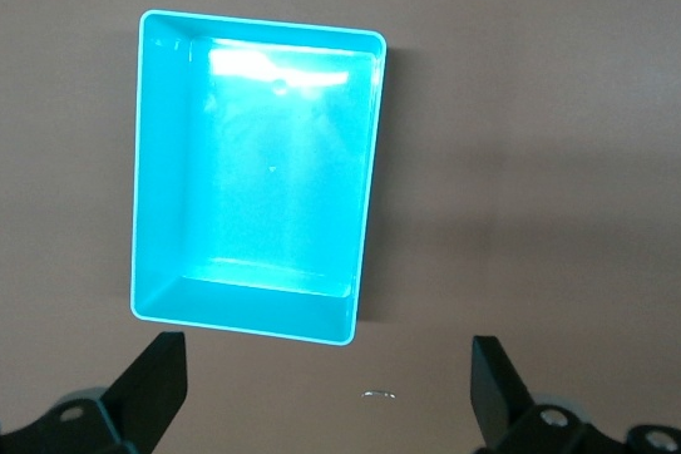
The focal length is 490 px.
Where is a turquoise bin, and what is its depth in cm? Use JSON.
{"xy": [257, 112], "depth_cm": 57.7}
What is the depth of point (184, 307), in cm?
54.1
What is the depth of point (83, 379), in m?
0.646
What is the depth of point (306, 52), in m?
0.564
